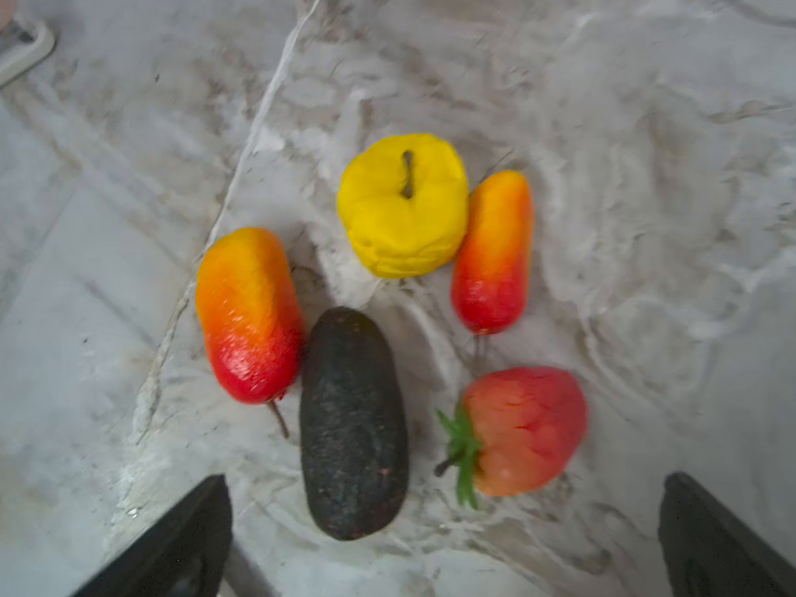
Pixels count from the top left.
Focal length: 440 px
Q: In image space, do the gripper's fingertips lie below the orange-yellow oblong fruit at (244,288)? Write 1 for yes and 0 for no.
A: 1
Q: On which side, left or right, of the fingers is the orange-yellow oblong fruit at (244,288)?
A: left
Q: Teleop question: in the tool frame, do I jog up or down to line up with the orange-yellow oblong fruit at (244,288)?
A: down
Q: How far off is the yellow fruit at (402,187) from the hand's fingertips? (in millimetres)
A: 138 millimetres
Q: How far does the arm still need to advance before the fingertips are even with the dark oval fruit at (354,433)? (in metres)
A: 0.071 metres
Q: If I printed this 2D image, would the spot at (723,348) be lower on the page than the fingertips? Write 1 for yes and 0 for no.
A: 0
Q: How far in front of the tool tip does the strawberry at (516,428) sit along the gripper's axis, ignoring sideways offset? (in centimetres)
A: 7.6 centimetres
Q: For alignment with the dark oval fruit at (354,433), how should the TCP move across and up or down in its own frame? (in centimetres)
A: 3.7 centimetres to the left, 6.3 centimetres down
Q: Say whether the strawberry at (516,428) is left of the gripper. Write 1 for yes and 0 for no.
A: 0
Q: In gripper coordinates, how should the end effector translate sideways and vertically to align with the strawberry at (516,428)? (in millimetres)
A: 32 millimetres to the right, 67 millimetres down
